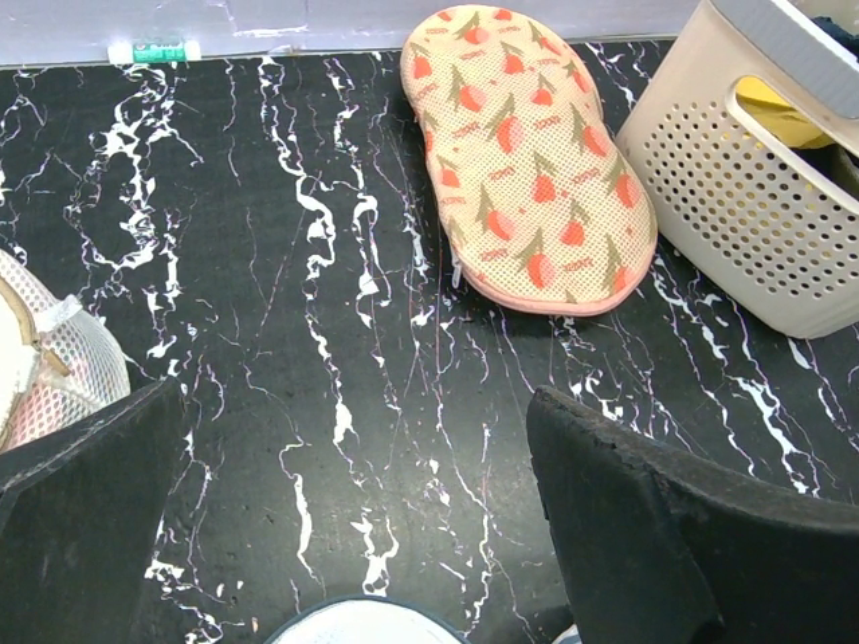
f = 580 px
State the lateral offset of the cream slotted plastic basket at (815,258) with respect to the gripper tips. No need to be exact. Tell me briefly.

12 inches right, more or less.

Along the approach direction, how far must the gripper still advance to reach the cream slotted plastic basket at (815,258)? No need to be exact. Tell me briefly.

Roughly 8 inches ahead of the tips.

